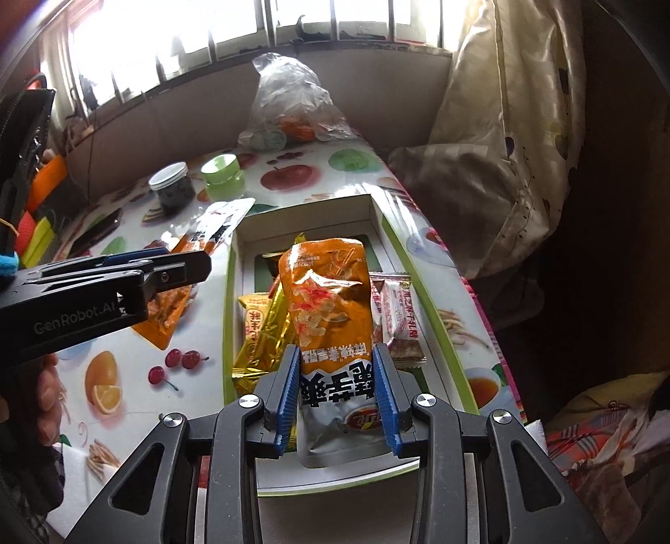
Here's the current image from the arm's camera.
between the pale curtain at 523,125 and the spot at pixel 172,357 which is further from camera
The pale curtain at 523,125.
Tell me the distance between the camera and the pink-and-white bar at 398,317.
Approx. 0.16 m.
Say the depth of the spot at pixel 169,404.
Approx. 0.17 m.
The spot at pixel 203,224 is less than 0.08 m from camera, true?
No.
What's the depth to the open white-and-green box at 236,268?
Approx. 0.22 m.
